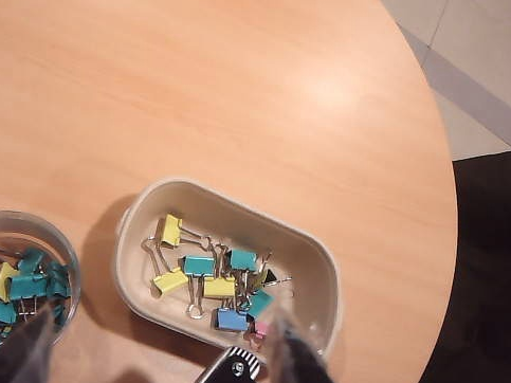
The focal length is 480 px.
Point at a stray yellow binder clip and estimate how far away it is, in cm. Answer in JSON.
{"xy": [218, 288], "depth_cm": 39.8}
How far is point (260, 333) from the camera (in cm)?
39.4
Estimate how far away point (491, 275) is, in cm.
73.7
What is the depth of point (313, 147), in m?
0.52
